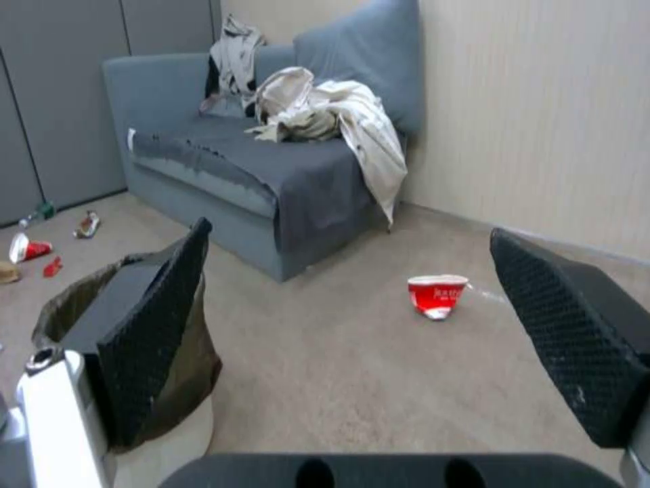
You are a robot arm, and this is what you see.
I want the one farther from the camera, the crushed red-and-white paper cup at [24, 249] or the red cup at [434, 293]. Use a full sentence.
Measured from the camera, the farther of the crushed red-and-white paper cup at [24, 249] and the red cup at [434, 293] is the crushed red-and-white paper cup.

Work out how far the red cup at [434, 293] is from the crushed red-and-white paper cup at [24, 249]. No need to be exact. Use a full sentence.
The red cup at [434, 293] and the crushed red-and-white paper cup at [24, 249] sit about 155 centimeters from each other.

